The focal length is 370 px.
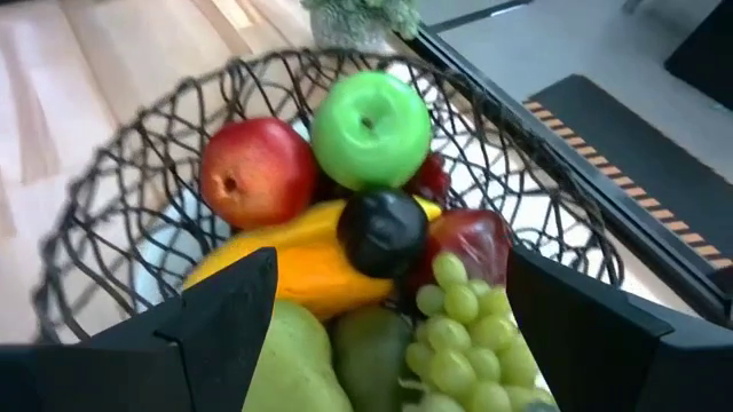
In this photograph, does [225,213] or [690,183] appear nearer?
[225,213]

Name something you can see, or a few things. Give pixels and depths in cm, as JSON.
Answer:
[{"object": "green apple", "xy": [370, 126], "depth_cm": 23.8}, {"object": "dark round fruit", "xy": [384, 232], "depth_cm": 21.8}, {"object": "red apple", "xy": [258, 172], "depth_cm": 23.0}, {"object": "banana", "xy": [292, 266], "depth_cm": 24.0}]

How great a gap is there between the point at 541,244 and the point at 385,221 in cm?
18.5

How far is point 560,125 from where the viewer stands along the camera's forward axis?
172.6 centimetres

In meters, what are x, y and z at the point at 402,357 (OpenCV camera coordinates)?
(0.022, 0.090, 0.214)

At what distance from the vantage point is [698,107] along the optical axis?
77.57 inches

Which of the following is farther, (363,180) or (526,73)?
(526,73)

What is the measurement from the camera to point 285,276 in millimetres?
236

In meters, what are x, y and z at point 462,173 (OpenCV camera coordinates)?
(0.089, -0.027, 0.337)

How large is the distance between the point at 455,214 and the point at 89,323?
0.898 ft

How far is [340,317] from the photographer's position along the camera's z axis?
24.0cm

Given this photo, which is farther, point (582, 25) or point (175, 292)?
point (582, 25)

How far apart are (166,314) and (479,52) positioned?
2.184 meters

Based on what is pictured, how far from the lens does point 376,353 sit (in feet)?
0.698

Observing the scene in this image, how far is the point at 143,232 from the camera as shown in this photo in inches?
9.77

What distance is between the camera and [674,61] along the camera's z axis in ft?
6.891

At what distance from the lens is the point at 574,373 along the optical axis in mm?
76

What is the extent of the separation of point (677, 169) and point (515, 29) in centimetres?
113.4
